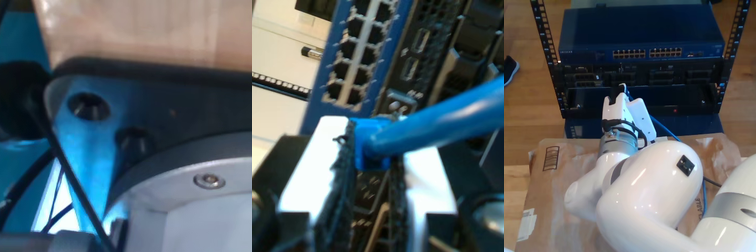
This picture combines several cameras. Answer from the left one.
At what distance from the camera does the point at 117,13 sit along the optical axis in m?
0.111

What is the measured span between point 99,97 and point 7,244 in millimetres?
58

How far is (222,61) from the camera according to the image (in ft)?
0.383

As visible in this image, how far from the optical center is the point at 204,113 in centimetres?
12.4

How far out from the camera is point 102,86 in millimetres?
123

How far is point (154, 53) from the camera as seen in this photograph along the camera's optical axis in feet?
0.389

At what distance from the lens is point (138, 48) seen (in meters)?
0.118

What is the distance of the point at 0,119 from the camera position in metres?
0.137

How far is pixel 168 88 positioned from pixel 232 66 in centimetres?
1.6

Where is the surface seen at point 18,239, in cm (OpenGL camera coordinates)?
(-3.3, -3.4, -15.7)

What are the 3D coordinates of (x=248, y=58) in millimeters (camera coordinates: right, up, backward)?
(28, 15, -114)

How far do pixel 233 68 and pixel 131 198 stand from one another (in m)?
0.052

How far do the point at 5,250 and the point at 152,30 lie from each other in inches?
3.20

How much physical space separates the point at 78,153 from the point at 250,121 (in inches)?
2.09

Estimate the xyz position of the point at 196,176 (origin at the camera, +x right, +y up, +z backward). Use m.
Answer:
(0.019, -0.014, -0.137)

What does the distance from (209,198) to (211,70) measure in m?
0.038

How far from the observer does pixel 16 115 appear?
0.139m

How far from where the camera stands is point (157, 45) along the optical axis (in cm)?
11.6
